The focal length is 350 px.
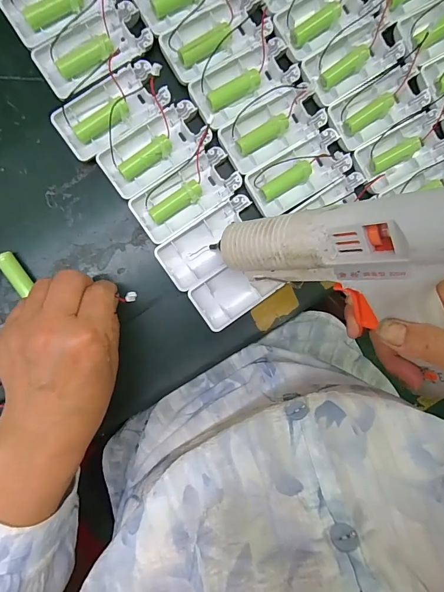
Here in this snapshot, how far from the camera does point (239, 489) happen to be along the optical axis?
0.696 ft

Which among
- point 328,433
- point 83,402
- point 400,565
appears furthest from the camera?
point 83,402

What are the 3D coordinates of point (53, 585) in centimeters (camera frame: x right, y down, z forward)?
(-12.4, 21.3, 25.9)

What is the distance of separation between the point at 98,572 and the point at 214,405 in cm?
14.8

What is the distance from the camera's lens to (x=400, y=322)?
0.230 meters

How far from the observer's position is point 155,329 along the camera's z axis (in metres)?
0.324

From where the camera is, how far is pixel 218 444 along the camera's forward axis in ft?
0.737

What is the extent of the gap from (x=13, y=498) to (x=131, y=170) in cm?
25.2

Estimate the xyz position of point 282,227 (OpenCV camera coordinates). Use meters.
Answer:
(0.041, -0.047, 0.241)

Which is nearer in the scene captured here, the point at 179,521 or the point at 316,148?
the point at 179,521

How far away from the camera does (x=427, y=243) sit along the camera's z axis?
178mm

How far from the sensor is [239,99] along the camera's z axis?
1.012ft

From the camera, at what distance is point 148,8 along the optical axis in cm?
29.6

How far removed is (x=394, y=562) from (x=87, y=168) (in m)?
0.338

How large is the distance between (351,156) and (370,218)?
0.491 feet

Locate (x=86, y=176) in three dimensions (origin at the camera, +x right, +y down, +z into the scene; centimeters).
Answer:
(-11.8, -10.4, 30.7)

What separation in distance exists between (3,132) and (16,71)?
0.051 m

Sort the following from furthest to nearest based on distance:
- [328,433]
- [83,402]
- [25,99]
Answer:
[25,99], [83,402], [328,433]

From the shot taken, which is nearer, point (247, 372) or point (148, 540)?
point (148, 540)

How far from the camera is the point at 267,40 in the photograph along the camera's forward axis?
306 mm

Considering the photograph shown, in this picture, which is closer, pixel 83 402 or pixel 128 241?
pixel 83 402

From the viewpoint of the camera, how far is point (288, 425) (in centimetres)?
21.5

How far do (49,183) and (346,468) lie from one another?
1.016 feet
